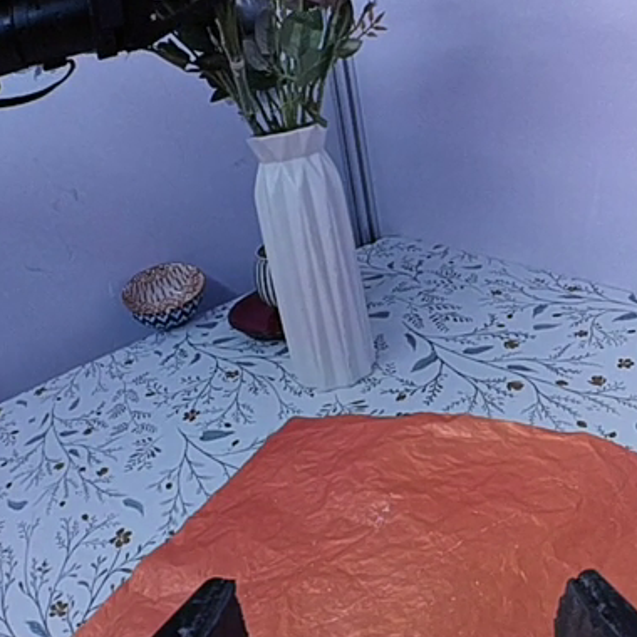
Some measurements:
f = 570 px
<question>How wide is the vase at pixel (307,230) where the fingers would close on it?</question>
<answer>approx. 7.5cm</answer>
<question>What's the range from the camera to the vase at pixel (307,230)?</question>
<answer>approx. 46.9cm</answer>
